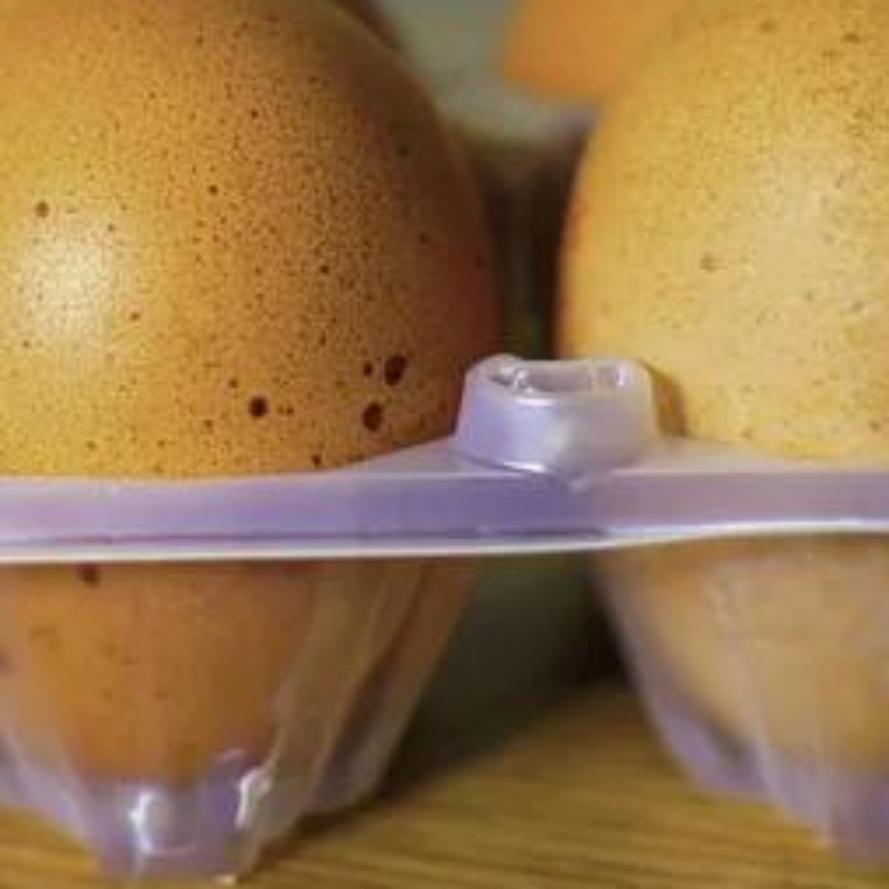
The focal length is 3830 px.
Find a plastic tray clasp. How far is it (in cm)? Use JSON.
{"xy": [558, 418], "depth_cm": 25.3}
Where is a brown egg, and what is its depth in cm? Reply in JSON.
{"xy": [169, 344], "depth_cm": 25.3}
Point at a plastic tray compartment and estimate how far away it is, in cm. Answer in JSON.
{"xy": [173, 694], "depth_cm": 26.1}
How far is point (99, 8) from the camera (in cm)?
26.6
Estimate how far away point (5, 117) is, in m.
0.261
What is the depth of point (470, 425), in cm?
25.7
